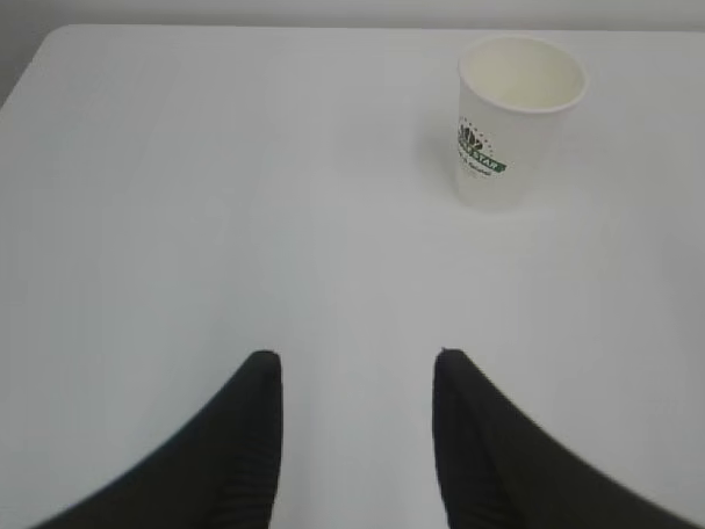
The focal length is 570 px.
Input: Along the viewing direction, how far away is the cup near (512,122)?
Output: About 37.7 centimetres
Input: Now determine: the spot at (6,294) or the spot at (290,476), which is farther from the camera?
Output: The spot at (6,294)
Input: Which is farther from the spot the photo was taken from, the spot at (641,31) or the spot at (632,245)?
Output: The spot at (641,31)
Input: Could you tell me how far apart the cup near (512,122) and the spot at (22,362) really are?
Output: About 36.0 centimetres
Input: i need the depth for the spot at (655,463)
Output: About 34.9 centimetres
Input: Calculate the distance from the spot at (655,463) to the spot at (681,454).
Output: About 1.8 centimetres
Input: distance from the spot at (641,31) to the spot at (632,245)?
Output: About 31.2 centimetres
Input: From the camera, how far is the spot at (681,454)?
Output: About 35.2 centimetres
